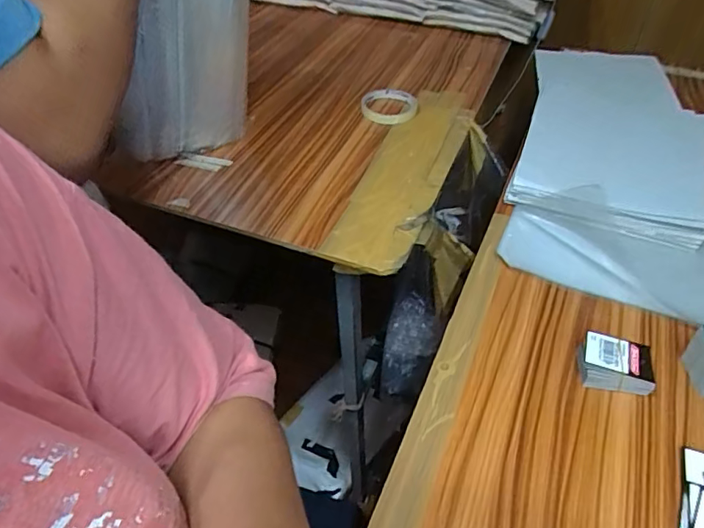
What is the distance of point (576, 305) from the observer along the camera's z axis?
0.484 m

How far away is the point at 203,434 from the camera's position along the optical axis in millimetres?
286

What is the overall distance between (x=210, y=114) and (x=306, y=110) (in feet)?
0.572

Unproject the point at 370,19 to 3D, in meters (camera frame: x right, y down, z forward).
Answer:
(0.039, -0.514, 1.047)

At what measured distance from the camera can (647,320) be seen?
46.7 centimetres

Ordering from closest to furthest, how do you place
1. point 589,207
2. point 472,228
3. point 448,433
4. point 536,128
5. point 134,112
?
point 448,433
point 589,207
point 134,112
point 536,128
point 472,228

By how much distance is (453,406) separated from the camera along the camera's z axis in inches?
16.13

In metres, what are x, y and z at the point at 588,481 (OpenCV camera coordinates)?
(0.175, 0.160, 0.367)

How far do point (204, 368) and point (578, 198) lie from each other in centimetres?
44.1

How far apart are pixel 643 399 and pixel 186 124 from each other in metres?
0.584

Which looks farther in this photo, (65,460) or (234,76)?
(234,76)

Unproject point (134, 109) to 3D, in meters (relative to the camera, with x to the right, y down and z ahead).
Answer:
(-0.265, -0.188, 0.605)

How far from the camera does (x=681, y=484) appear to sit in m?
0.360

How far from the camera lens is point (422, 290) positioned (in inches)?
25.88

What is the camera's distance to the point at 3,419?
0.588ft

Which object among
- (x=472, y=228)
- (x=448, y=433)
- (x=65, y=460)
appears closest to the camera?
(x=65, y=460)

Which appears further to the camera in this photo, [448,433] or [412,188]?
[412,188]

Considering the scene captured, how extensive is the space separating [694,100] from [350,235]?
1.939 feet

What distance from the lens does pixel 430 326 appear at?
2.212 feet

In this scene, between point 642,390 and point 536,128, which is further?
point 536,128

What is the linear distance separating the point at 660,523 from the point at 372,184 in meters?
0.444

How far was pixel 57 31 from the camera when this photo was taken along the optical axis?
1.037ft

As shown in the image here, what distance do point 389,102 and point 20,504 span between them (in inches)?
27.62
